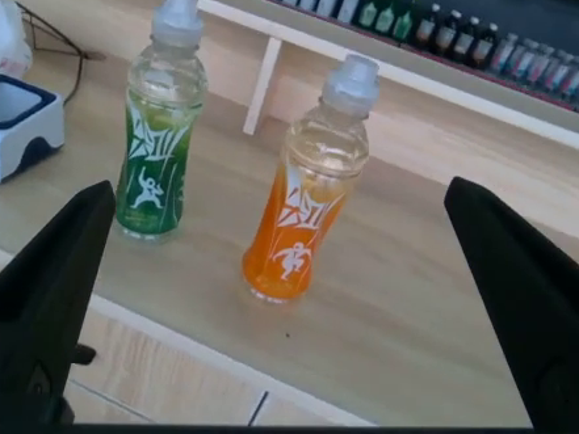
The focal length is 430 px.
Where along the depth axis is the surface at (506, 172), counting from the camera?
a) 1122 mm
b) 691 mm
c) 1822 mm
b
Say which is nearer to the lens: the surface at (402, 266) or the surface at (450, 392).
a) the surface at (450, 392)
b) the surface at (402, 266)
a
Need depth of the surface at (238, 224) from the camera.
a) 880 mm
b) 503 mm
b
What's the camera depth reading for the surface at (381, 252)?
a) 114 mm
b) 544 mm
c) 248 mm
b
